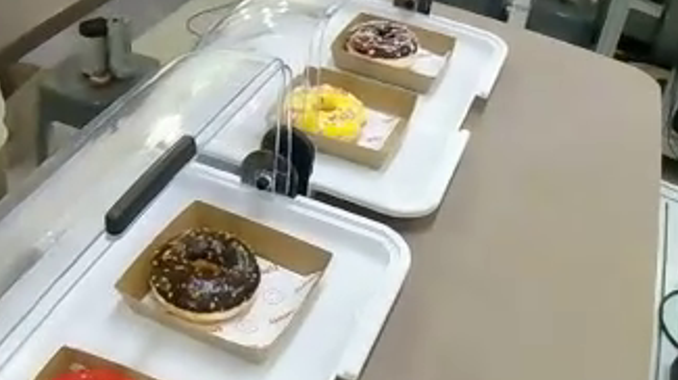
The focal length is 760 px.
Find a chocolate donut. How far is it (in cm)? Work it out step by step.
Pixel: (201, 272)
Endpoints: (151, 262), (258, 289)
Span in the image = sqrt((258 - 151)^2 + (289 - 262)^2) = 110 px
Physical span ≈ 9.3 cm
Depth = focal length * physical span / span in the image = 760 * 9.3 / 110 = 64.3 cm
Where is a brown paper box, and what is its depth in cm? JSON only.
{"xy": [295, 255], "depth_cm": 66.6}
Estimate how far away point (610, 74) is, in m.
1.062
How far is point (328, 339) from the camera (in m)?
0.622
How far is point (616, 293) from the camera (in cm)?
72.5
